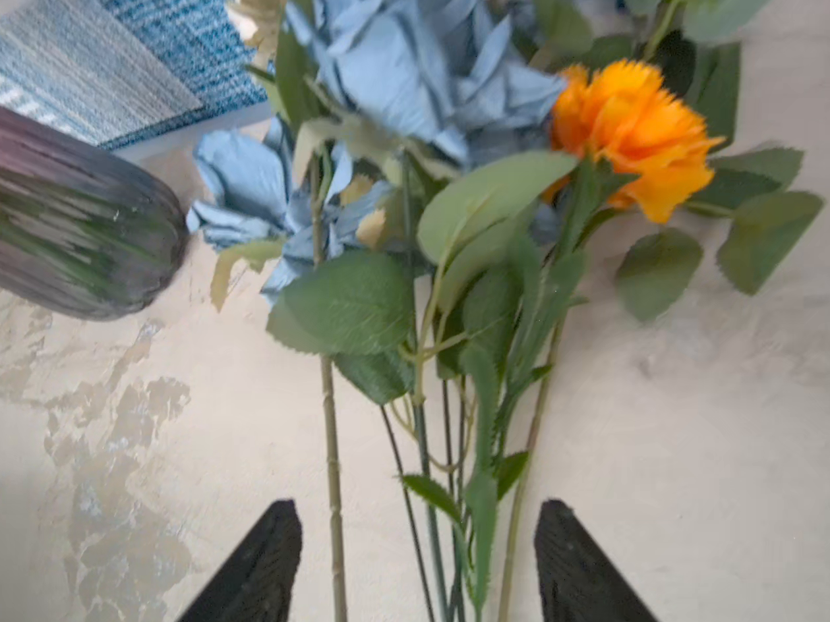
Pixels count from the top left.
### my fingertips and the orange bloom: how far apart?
approx. 0.135 meters

